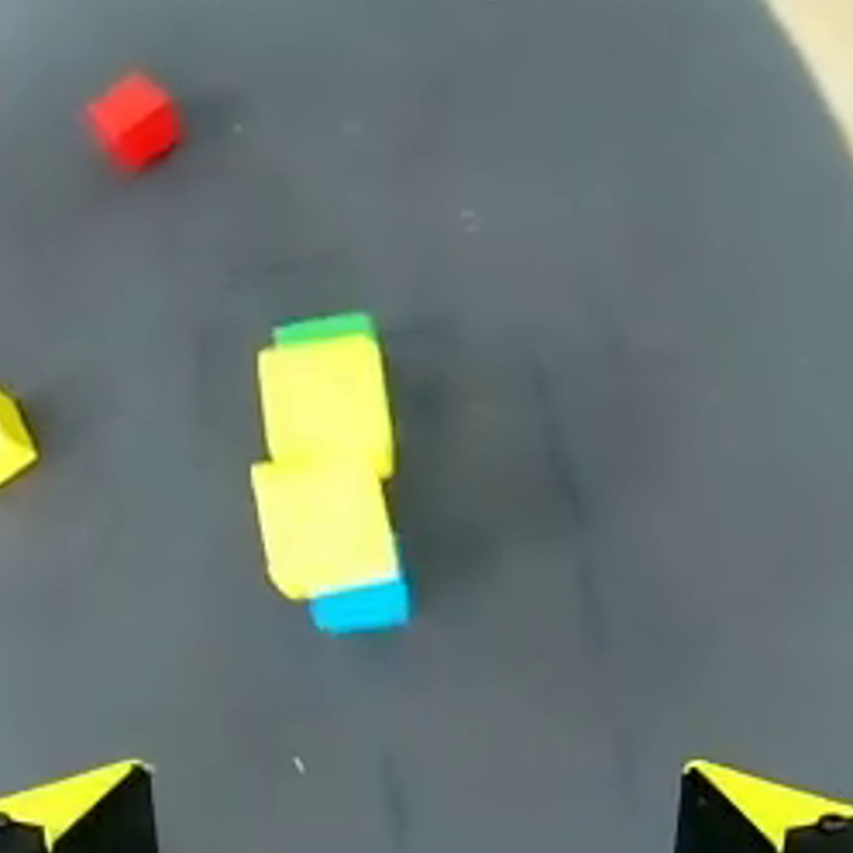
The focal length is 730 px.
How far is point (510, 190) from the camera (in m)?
0.30
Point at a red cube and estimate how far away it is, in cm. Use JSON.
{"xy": [132, 122], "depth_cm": 26.7}
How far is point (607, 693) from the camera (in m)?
0.26
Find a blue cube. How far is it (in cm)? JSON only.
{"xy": [362, 610], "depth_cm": 24.0}
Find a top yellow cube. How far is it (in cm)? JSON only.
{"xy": [325, 397], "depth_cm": 18.2}
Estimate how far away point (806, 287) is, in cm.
30.0
